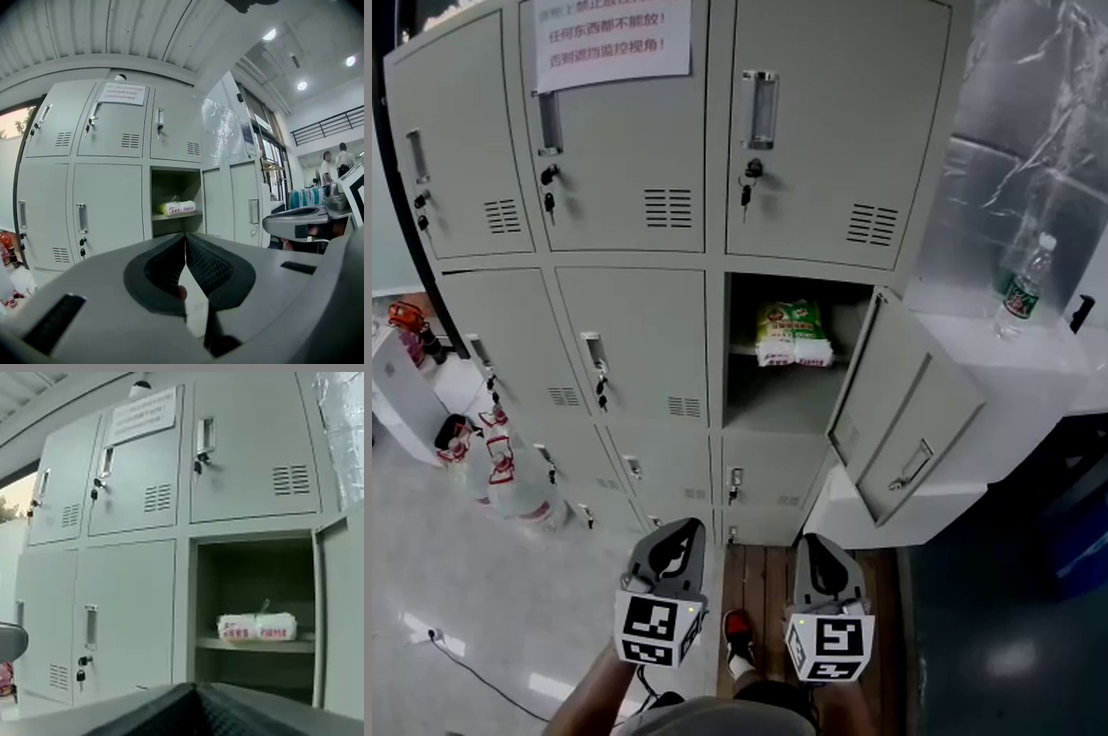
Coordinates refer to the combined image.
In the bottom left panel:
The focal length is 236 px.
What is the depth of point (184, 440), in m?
0.528
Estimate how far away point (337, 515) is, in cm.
33.3
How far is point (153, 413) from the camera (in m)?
0.580
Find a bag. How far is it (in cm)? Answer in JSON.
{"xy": [264, 625], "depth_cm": 41.4}
